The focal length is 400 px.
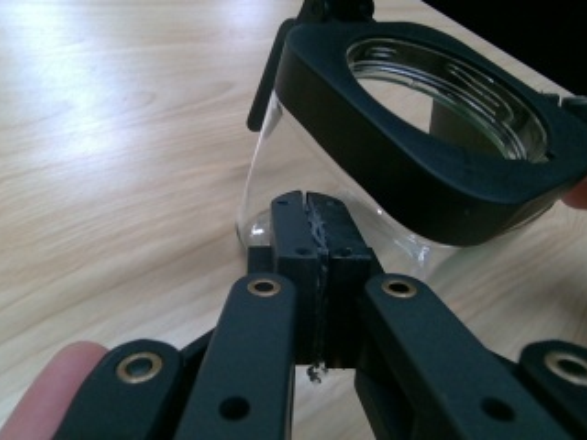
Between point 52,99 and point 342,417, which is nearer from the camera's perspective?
point 342,417

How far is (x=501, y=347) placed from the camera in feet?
0.531

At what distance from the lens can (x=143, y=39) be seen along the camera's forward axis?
0.244 metres

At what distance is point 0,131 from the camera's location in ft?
0.528

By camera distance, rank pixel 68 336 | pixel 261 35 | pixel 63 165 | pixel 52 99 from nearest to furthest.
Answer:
pixel 68 336 < pixel 63 165 < pixel 52 99 < pixel 261 35

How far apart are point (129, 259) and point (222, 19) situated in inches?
8.92

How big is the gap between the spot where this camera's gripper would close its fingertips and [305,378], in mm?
52

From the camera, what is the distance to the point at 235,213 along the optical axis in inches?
6.61

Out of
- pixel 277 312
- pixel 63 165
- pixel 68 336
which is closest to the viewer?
pixel 277 312

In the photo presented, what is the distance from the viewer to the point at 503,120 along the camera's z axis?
12.6 centimetres

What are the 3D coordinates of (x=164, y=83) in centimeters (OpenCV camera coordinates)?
(-7.3, -7.6, 21.8)

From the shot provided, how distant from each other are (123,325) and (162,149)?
89mm

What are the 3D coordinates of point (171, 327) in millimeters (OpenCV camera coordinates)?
(-40, 35, 128)

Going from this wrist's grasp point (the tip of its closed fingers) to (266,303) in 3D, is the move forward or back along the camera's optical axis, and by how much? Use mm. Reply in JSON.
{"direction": "back", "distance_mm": 42}

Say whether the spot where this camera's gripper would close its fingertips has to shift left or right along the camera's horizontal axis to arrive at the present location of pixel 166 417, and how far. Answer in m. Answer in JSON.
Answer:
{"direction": "left", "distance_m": 0.019}

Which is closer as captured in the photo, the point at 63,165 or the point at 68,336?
the point at 68,336

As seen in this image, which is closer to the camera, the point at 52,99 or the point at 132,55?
the point at 52,99

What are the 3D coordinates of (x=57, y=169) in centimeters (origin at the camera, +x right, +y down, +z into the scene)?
(-9.7, -2.1, 15.6)

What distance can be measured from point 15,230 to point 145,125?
8.0cm

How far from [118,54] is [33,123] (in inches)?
3.09

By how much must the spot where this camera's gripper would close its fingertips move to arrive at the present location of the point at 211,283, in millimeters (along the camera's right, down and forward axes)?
(-32, 21, 31)

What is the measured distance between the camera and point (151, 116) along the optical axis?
195mm

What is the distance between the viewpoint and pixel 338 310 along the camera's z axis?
84 millimetres

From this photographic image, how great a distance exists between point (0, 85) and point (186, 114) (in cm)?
8.8

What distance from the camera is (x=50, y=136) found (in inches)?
6.58

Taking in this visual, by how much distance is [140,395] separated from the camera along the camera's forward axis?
0.172 ft

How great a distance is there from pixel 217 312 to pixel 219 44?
201 millimetres
